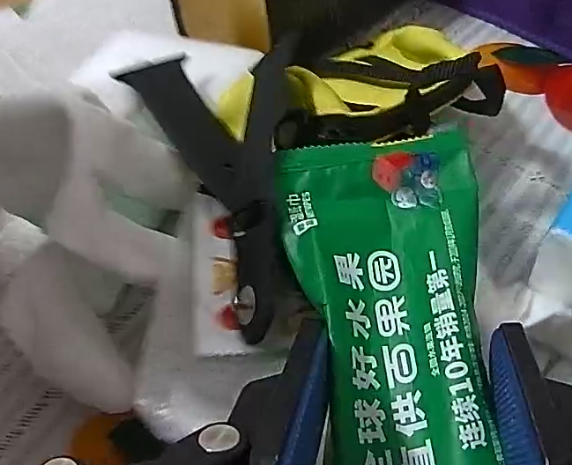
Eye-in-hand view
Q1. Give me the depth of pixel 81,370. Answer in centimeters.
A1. 16.4 cm

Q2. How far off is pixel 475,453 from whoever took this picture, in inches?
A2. 3.8 in

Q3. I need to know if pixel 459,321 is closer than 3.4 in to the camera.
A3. No

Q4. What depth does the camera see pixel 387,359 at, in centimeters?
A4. 11.2 cm

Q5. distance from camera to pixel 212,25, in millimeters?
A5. 250 mm

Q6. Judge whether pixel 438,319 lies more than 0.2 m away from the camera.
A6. No

